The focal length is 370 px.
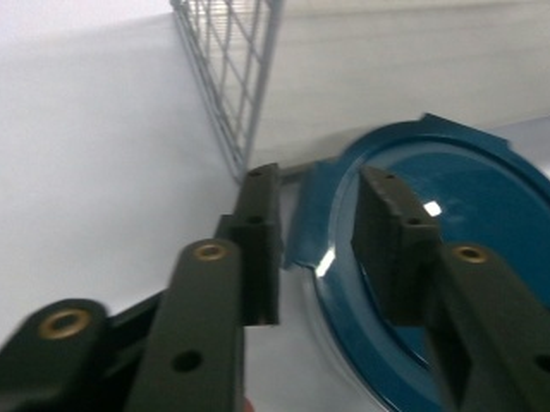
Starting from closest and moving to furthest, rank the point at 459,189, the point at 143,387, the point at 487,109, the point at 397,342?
1. the point at 143,387
2. the point at 397,342
3. the point at 459,189
4. the point at 487,109

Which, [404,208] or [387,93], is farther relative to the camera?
[387,93]

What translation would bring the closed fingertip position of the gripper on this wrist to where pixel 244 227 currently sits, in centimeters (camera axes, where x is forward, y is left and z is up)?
(-2.3, 1.7, -0.9)

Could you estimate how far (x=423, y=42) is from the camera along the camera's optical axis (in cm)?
30.3

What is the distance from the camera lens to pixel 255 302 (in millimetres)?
87

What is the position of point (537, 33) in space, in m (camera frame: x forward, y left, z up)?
(0.345, -0.253, 0.167)

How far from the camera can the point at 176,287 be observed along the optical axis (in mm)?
68

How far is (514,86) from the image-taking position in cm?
30.1

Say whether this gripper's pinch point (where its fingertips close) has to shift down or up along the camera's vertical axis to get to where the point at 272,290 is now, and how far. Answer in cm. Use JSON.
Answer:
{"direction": "down", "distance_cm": 2.4}

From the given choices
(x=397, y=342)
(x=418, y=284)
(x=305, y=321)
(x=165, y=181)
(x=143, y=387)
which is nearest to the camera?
(x=143, y=387)

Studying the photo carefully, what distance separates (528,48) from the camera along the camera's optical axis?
0.330 metres

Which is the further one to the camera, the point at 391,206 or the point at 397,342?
the point at 397,342

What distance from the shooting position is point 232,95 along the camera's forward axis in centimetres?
24.1

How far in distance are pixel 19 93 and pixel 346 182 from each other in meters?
0.202

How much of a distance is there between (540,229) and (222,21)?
0.790 ft

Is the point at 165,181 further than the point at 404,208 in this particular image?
Yes

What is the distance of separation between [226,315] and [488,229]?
15.3 cm

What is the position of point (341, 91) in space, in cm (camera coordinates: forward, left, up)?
(25.9, -4.7, 8.0)

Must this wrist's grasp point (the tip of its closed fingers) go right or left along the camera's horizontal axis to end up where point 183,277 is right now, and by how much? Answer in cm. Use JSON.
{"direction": "left", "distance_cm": 2.7}

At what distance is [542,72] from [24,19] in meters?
0.408

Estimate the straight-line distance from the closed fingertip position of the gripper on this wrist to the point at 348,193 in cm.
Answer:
6.1

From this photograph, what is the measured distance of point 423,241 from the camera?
0.081 meters

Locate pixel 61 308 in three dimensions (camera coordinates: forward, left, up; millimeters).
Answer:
(64, 36, -17)

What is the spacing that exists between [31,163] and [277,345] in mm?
165

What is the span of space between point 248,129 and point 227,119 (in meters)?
0.041

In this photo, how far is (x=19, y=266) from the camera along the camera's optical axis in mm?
185

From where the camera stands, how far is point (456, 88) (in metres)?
0.285
